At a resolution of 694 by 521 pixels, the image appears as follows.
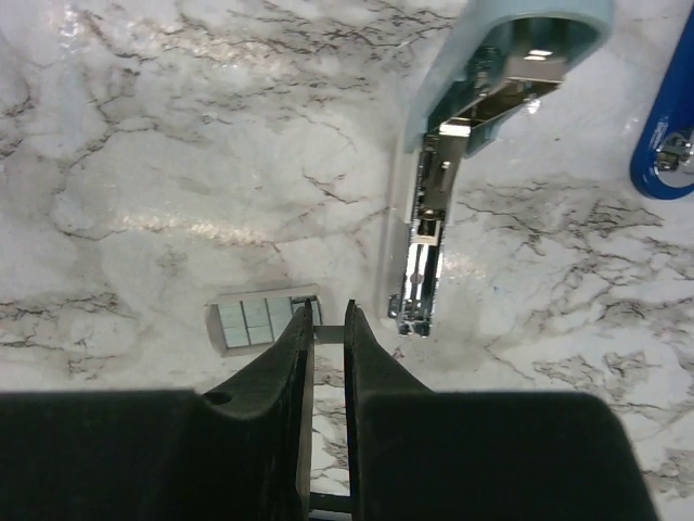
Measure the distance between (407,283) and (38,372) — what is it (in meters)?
0.211

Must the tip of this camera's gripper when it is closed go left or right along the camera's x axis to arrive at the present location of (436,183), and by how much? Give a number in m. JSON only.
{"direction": "right", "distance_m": 0.041}

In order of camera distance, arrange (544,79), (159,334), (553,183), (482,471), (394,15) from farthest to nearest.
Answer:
(159,334), (553,183), (394,15), (544,79), (482,471)

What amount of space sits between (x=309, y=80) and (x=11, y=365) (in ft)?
0.732

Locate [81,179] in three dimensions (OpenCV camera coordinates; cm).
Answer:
(-12.8, -4.0, 20.2)

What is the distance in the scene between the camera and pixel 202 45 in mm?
185

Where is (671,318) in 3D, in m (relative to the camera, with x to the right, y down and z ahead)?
(0.182, 0.031, 0.237)

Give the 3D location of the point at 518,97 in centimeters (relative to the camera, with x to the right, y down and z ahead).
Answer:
(4.3, -4.2, 10.7)

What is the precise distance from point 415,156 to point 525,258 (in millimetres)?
90

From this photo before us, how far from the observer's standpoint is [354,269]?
0.727ft

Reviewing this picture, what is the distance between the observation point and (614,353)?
244mm

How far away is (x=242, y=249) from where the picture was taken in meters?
0.216

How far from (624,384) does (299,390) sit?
242 millimetres

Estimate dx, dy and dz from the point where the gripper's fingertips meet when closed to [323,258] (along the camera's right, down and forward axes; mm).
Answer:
(-7, -22, 70)

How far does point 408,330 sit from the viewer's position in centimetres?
20.0

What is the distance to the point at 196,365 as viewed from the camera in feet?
0.779

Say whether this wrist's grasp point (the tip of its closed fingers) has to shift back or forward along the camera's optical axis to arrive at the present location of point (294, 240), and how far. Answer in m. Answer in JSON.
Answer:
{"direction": "forward", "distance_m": 0.066}

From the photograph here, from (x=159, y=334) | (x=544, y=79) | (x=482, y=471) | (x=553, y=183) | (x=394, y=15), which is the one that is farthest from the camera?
(x=159, y=334)

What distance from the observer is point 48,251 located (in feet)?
0.698

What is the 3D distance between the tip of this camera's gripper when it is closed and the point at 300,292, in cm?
6.9

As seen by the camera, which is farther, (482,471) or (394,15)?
(394,15)

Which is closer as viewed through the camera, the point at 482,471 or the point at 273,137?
the point at 482,471

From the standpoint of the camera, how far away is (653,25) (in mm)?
188

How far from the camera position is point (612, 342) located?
241 mm

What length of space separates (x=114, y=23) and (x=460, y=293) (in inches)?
8.08

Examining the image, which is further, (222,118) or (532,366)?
(532,366)
